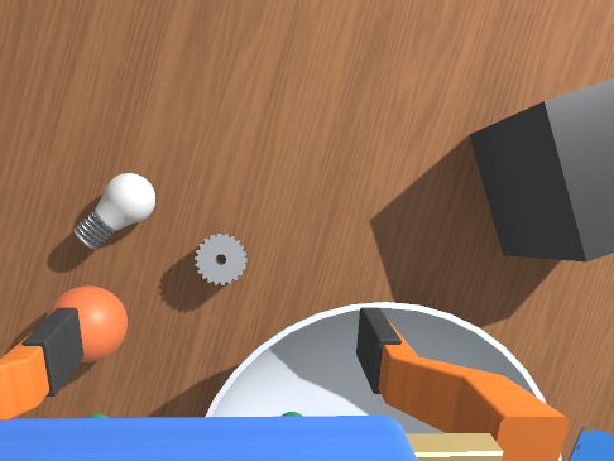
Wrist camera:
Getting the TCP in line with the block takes 0.167 metres to the right and 0.042 metres up.
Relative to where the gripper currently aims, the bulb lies 0.063 metres to the left and 0.018 metres up.
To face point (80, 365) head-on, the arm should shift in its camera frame down.
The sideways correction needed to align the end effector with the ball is 0.072 metres to the left.
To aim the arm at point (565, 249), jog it 0.169 metres to the right and 0.002 metres up.
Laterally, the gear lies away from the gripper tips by 0.013 metres to the left.
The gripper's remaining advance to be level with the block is 0.081 metres.
